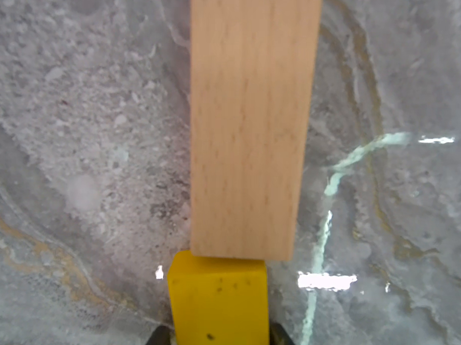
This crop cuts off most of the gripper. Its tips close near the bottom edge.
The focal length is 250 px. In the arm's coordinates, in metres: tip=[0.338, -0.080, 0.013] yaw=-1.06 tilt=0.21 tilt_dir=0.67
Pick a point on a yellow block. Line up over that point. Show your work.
Yellow block: at (221, 322)
Going straight down, the gripper lands at: (219, 335)
Gap right in the image ≈ 0.001 m
Gap up in the image ≈ 0.017 m
Image right, in the arm's axes = (cos(yaw), sin(yaw)) = (cos(-1.06), sin(-1.06)) = (0.489, -0.872)
Image up, in the arm's axes = (-sin(yaw), cos(yaw)) = (0.872, 0.489)
Move = gap right * image right + gap up * image up = 0.001 * (0.489, -0.872) + 0.017 * (0.872, 0.489) = (0.015, 0.007) m
New position = tip + move = (0.338, -0.080) + (0.015, 0.007) = (0.353, -0.073) m
Length of the move = sqrt(0.015^2 + 0.007^2) = 0.017 m
Lined up before moving (within 0.02 m)? 0.017 < 0.02, so yes
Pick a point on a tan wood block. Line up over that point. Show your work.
Tan wood block: at (247, 108)
Going straight down, the gripper lands at: (219, 335)
Gap right in the image ≈ 0.009 m
Gap up in the image ≈ 0.077 m
Image right, in the arm's axes = (cos(yaw), sin(yaw)) = (cos(-1.06), sin(-1.06)) = (0.489, -0.872)
Image up, in the arm's axes = (-sin(yaw), cos(yaw)) = (0.872, 0.489)
Move = gap right * image right + gap up * image up = 0.009 * (0.489, -0.872) + 0.077 * (0.872, 0.489) = (0.072, 0.030) m
New position = tip + move = (0.338, -0.080) + (0.072, 0.030) = (0.410, -0.050) m
Length of the move = sqrt(0.072^2 + 0.030^2) = 0.078 m
Lined up before moving (within 0.02 m)? 0.078 >= 0.02, so no
